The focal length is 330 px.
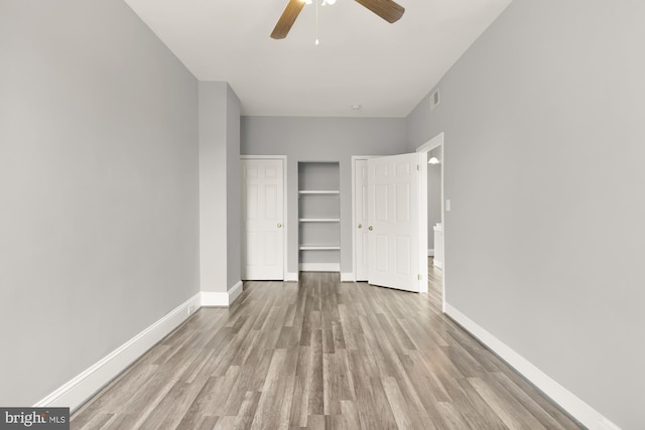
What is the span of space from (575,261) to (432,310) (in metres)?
2.24

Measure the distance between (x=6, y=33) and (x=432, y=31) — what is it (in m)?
2.96

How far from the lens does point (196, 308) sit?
12.7 ft

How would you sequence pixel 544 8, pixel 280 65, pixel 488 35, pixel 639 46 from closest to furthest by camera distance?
pixel 639 46
pixel 544 8
pixel 488 35
pixel 280 65

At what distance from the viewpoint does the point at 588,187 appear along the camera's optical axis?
1.79 metres

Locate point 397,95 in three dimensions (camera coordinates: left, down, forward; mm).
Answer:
(-1047, -1672, 4582)

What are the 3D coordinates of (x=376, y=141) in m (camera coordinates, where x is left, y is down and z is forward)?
(-0.92, -1.26, 5.63)

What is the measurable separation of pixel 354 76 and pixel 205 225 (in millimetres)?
2560

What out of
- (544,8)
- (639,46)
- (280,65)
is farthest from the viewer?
(280,65)

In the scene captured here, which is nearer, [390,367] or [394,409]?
[394,409]

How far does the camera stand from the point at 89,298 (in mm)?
2109

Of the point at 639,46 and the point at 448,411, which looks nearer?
the point at 639,46

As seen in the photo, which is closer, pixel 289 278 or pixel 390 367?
pixel 390 367

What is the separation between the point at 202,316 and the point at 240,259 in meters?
1.52

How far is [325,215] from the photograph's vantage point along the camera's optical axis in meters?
6.36

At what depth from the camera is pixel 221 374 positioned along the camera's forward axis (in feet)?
7.75

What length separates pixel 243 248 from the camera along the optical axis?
564cm

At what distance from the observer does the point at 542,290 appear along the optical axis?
2.15 metres

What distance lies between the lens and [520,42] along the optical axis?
7.83ft

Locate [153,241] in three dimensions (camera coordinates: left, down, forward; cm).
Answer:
(152, 24, 296)

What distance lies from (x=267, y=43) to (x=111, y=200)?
2018 millimetres

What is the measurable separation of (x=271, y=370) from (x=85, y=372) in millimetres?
1176

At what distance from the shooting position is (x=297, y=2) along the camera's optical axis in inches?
79.7
